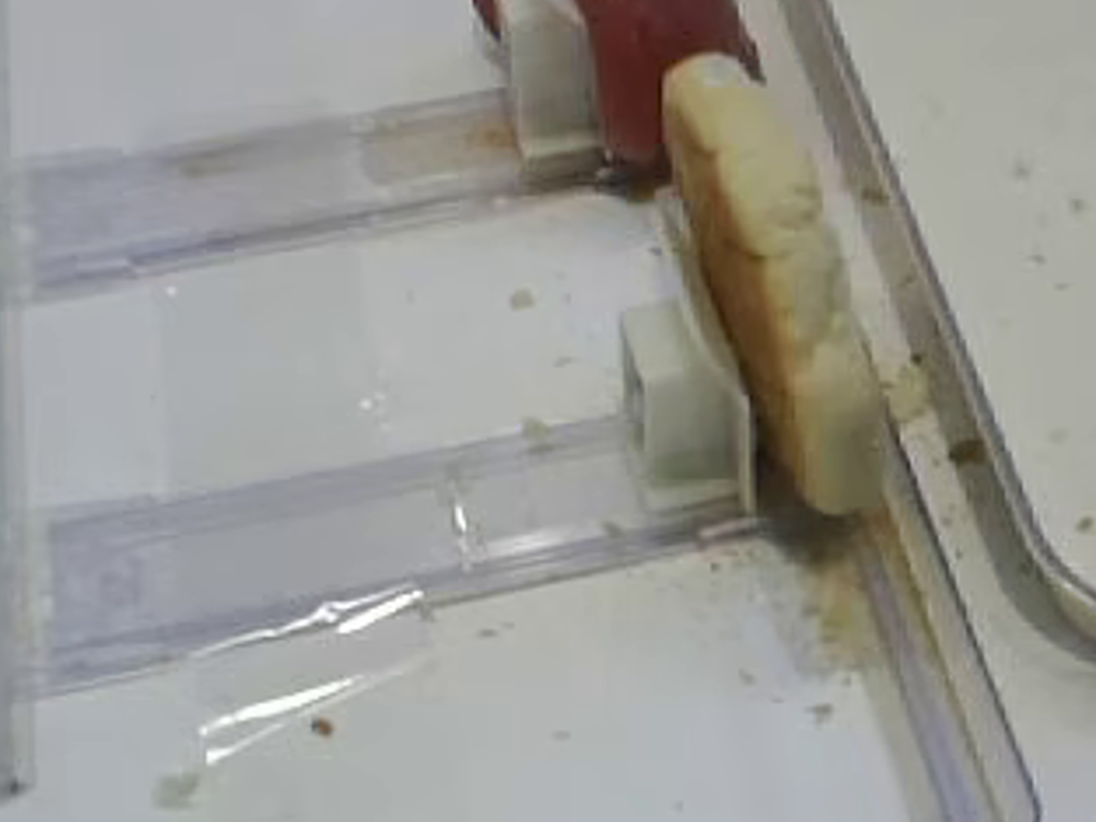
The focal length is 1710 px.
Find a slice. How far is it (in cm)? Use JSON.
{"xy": [747, 183], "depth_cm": 27.3}
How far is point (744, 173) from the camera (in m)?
0.274
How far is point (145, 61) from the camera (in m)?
0.420
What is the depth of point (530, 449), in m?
0.354
